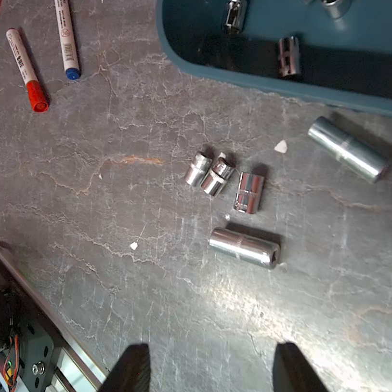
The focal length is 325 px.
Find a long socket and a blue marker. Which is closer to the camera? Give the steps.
Long socket: at (349, 149), depth ~ 18.8 cm
Blue marker: at (64, 23), depth ~ 37.4 cm
Depths: 18.8 < 37.4
Answer: long socket
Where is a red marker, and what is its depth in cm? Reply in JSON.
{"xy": [27, 67], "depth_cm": 41.2}
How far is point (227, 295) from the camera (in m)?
0.24
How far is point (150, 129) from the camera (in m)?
0.30
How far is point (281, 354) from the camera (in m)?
0.09
